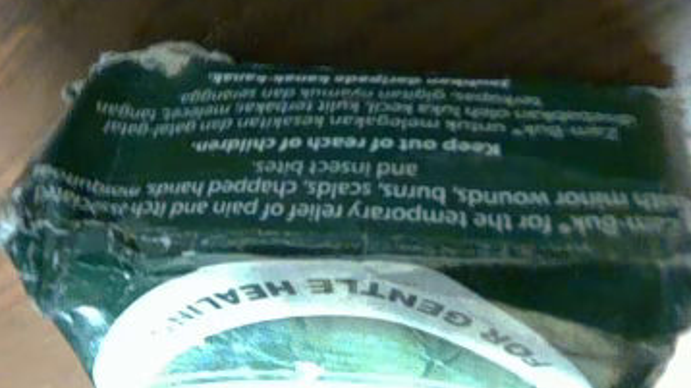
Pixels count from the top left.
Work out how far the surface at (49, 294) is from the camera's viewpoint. ~6.0cm
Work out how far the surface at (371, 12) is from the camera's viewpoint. ~6.5cm
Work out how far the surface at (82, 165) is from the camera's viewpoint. ~6.1cm
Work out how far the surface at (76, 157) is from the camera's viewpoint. ~6.2cm
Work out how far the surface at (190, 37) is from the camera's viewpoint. ~7.3cm
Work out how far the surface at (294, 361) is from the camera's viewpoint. ~6.2cm
